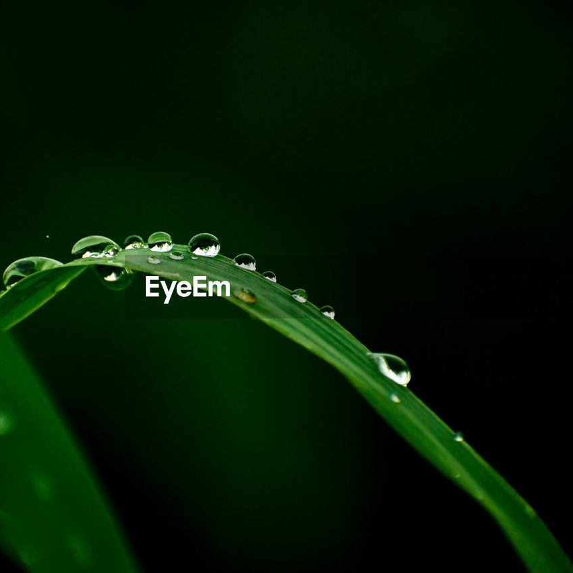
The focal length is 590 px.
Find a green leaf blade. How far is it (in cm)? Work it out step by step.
Location: (363, 379)
Edge pixels: (136, 250), (569, 563)
Span in the image = √((569 - 136)² + (563 - 250)²) = 534 px
True span ≈ 4.3 cm
Depth = focal length · true span / span in the image = 590 · 4.3 / 534 = 4.8 cm
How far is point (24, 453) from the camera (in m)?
0.036
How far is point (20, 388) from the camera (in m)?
0.037
